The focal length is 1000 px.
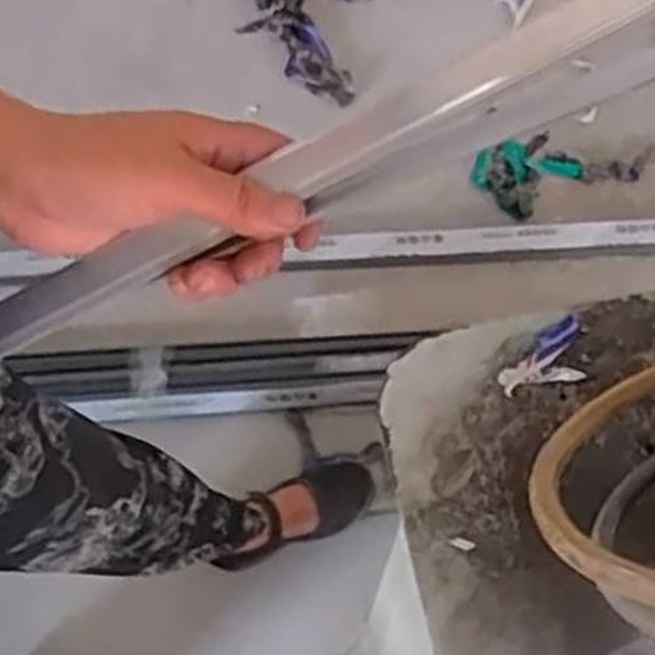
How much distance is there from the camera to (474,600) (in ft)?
1.691

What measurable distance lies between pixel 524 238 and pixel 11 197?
3.983 ft

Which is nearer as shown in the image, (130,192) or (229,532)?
(130,192)

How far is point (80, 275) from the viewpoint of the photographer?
0.469m

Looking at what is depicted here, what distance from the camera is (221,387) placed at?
4.646ft

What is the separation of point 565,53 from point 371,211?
118.6 cm

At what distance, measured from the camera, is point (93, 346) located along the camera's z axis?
1479 millimetres

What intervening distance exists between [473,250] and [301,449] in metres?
0.414

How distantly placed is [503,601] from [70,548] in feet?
1.415

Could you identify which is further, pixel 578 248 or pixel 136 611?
pixel 578 248

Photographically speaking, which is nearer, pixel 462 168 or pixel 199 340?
pixel 199 340

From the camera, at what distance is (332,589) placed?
53.94 inches

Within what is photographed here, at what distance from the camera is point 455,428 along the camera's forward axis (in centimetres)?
55.7

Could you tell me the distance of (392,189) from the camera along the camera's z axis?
5.312 ft

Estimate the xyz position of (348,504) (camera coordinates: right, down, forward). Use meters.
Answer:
(0.028, 0.232, 1.295)

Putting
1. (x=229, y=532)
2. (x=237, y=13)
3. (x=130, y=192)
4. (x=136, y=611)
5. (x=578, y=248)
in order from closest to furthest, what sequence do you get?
(x=130, y=192) < (x=229, y=532) < (x=136, y=611) < (x=578, y=248) < (x=237, y=13)

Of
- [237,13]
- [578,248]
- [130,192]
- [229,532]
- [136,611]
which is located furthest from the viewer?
[237,13]

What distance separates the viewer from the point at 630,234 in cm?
155.4

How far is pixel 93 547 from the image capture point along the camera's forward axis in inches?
33.67

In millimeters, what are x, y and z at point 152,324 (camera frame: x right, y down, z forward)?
(-258, -3, 1498)

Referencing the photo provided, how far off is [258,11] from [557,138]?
22.55 inches

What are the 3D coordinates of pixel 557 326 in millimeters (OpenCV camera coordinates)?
(134, -1, 578)

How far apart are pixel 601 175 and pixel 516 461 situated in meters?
1.193
